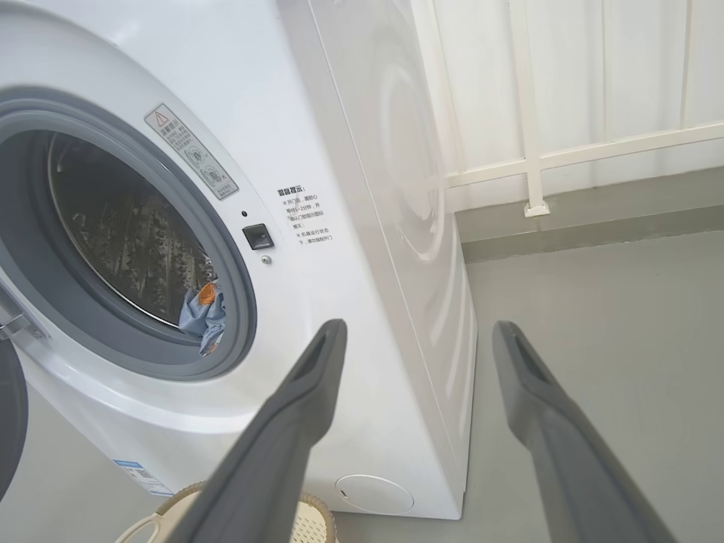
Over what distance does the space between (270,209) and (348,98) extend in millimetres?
108

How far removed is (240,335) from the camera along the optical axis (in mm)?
415

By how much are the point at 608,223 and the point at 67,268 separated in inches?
46.08

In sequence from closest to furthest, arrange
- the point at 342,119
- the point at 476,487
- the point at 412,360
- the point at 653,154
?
the point at 342,119
the point at 412,360
the point at 476,487
the point at 653,154

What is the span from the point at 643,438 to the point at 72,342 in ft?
2.727

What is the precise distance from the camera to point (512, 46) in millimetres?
1007

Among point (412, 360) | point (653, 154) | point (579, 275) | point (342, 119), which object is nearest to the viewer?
point (342, 119)

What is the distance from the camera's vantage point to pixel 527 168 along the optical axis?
3.630ft

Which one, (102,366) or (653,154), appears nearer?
(102,366)

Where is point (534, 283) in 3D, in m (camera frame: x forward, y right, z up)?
(0.948, 0.459, -0.031)

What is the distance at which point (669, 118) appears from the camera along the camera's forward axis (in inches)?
37.30

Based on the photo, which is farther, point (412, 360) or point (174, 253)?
point (174, 253)

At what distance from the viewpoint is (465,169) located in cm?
119.0

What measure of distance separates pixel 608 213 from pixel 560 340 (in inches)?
19.57

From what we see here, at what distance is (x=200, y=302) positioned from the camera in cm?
52.6

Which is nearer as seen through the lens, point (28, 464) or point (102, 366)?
point (102, 366)

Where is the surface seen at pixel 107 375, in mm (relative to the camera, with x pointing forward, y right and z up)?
(542, -355, -146)

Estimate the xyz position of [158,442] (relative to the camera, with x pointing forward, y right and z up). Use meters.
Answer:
(0.569, -0.306, -0.257)

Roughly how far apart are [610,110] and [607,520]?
1.250 m

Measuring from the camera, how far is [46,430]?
1.095 meters

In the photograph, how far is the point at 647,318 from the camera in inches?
27.77

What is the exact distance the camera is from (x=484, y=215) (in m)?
1.261

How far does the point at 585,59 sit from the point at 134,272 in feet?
3.872
